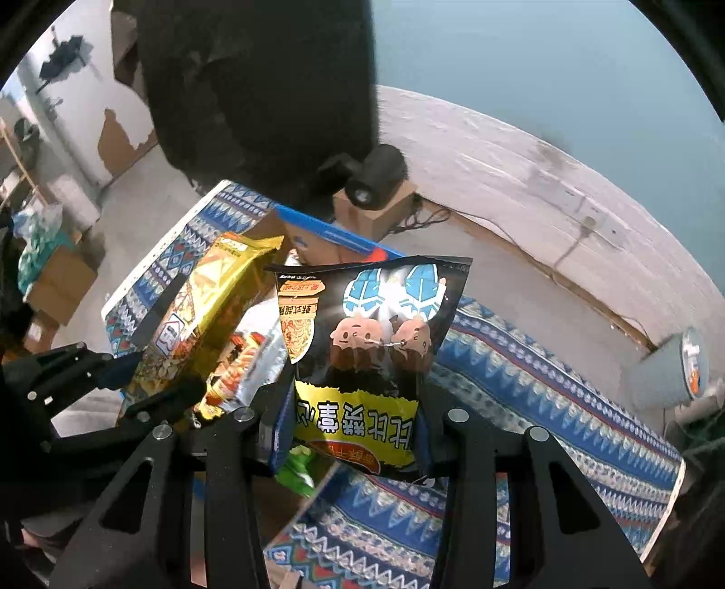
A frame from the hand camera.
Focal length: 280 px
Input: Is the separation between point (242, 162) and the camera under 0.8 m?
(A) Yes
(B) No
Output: A
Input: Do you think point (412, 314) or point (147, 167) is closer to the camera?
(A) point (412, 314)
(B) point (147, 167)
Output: A
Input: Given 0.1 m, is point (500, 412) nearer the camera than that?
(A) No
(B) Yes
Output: A
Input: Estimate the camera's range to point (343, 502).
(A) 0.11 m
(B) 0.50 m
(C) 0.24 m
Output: C
